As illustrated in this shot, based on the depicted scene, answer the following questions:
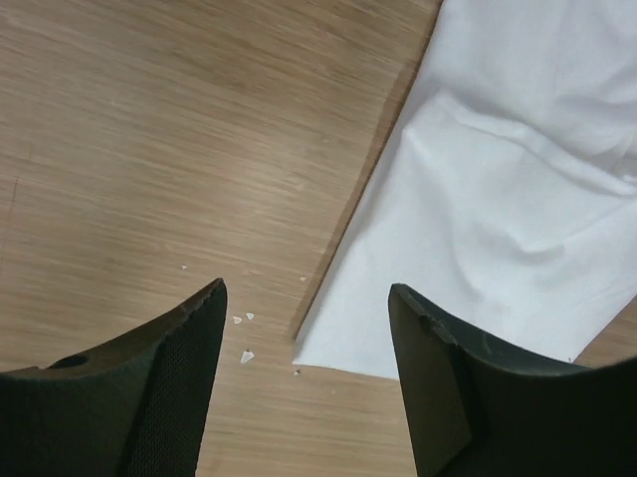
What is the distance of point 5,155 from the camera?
8.32 inches

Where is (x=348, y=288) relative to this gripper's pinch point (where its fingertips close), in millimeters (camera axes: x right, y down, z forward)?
(24, 16, 131)

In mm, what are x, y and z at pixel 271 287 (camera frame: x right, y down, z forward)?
(-34, 34, 279)

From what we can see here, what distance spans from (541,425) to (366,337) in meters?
0.25

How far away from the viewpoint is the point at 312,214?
0.821 feet

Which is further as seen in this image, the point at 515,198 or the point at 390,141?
the point at 515,198

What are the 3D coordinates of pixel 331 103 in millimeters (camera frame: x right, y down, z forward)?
(7, -75, 214)

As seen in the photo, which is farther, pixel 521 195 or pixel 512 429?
pixel 521 195

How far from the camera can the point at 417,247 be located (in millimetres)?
267

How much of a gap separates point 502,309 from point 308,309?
0.502 ft

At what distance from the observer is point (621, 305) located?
0.31m

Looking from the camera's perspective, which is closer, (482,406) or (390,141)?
(482,406)

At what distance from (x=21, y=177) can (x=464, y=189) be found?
0.859ft

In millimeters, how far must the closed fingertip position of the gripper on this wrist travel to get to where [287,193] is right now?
104

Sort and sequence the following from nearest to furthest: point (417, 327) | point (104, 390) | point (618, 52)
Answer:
point (104, 390) < point (417, 327) < point (618, 52)

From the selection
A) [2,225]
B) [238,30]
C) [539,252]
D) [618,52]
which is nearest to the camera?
[238,30]

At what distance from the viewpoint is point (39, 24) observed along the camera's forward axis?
0.18m

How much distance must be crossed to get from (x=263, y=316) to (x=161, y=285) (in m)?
0.08

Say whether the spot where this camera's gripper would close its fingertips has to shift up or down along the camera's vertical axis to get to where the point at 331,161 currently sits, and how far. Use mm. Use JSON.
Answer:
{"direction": "up", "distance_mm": 65}

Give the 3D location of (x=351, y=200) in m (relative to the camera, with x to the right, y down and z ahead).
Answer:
(0.020, -0.026, 0.247)

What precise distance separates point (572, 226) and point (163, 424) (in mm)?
278

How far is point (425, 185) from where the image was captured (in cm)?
24.2

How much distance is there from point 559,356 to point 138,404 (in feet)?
1.19

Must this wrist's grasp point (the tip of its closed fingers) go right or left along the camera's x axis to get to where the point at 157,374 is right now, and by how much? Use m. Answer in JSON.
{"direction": "left", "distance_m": 0.030}

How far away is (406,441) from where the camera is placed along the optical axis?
0.41m

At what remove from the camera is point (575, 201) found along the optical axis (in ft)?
0.83

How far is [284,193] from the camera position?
0.788 ft
